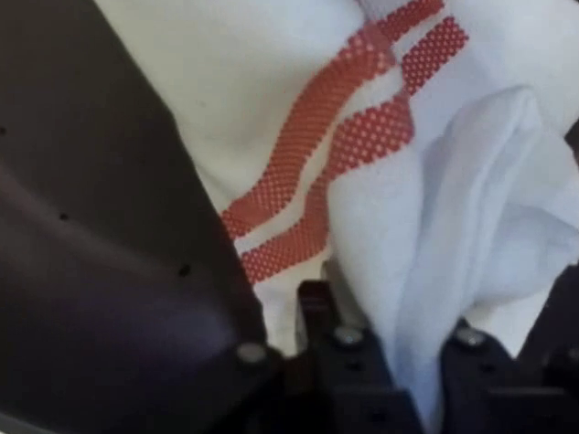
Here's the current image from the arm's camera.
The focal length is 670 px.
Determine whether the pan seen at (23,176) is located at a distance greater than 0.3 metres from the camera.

No.

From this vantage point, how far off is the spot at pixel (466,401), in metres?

Approx. 0.114 metres.

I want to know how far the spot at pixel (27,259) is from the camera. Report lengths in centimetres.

Approx. 21.9 centimetres.

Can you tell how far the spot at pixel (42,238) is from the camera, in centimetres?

Approx. 22.3 centimetres.

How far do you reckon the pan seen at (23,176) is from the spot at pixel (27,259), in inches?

Approx. 1.1 inches.

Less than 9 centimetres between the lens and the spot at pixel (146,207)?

No.

